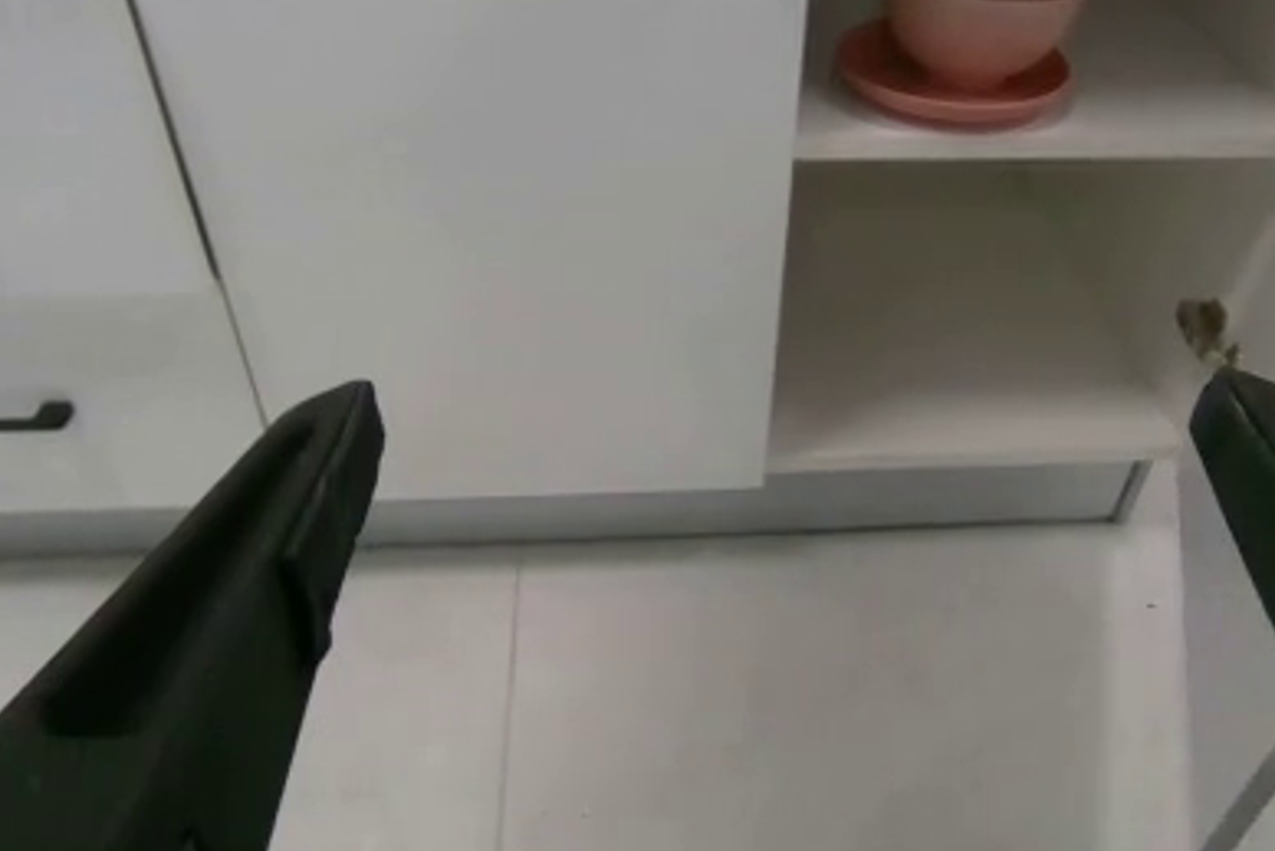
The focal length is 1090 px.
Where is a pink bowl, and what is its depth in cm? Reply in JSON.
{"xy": [954, 24], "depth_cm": 73.5}
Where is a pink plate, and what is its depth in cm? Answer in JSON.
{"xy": [879, 70], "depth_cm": 76.9}
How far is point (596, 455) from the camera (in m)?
0.860
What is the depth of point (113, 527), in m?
0.932
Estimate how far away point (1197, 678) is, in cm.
90.9
